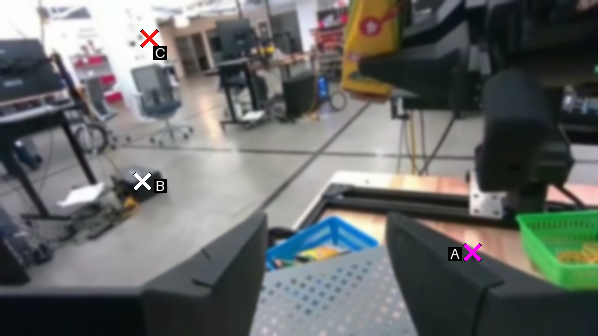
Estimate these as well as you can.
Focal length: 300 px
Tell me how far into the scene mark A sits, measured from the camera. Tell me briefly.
The depth is 0.07m.

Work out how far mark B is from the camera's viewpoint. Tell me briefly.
Mark B sits about 2.94m away.

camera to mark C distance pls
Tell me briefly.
Maybe 5.62m.

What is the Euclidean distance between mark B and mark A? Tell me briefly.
Just about 3.28m.

